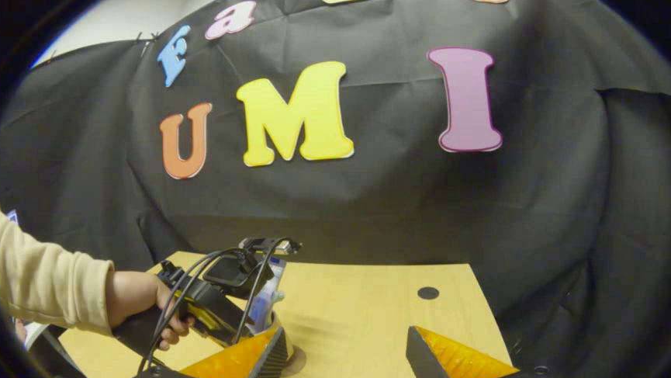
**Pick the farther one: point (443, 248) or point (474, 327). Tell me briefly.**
Farther: point (443, 248)

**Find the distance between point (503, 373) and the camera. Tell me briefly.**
5.9 cm from the camera.

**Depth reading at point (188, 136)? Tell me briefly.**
Somewhere near 85.9 cm.

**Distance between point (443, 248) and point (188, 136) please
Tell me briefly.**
Close to 101.4 cm.

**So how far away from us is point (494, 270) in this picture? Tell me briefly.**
Roughly 57.6 cm.

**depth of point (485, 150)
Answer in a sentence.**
The camera is 51.9 cm from point (485, 150).

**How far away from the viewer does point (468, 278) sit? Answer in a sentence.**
I'd estimate 55.1 cm.

